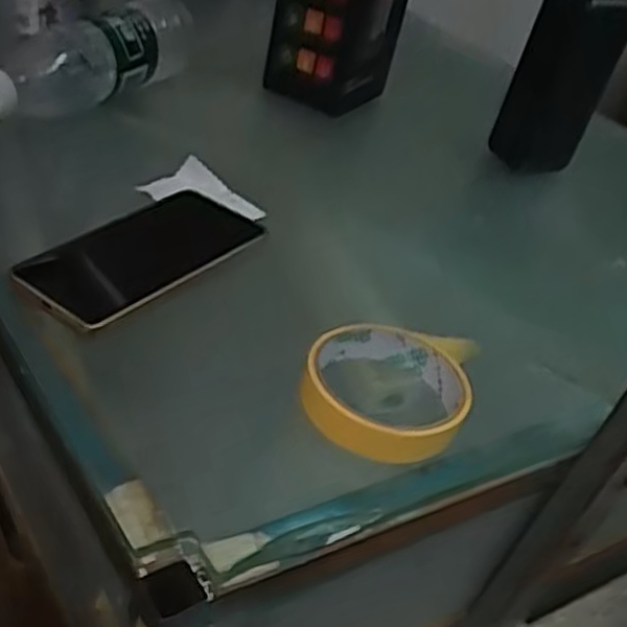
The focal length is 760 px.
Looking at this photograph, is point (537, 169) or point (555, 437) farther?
point (537, 169)

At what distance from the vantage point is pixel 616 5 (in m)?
0.633

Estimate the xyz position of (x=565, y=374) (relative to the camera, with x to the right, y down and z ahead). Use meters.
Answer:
(0.149, 0.042, 0.492)

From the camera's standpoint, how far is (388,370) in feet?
1.464

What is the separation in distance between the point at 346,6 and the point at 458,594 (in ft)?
1.521

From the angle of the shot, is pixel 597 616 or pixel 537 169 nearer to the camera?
pixel 597 616

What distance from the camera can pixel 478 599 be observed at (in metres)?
0.488

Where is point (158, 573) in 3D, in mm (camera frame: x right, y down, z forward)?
(-67, 113, 312)

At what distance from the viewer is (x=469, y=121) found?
0.746m

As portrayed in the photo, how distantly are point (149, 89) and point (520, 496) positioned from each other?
473 mm

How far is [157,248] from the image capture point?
1.732 feet

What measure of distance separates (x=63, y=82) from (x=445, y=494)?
0.432m

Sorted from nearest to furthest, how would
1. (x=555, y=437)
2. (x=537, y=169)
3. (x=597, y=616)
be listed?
(x=555, y=437), (x=597, y=616), (x=537, y=169)

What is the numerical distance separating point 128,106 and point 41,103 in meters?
0.083

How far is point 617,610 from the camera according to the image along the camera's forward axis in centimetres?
64.4

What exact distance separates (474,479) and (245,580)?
138 millimetres

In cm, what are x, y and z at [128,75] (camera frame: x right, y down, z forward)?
(-15.4, -18.7, 64.8)

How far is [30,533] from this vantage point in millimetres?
490

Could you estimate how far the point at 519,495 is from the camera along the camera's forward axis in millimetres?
432

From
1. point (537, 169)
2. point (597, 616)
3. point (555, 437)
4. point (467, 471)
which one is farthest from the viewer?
point (537, 169)

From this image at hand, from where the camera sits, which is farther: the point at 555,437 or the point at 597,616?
the point at 597,616

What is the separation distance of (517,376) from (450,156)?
1.051 feet

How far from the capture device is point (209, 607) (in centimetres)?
31.0
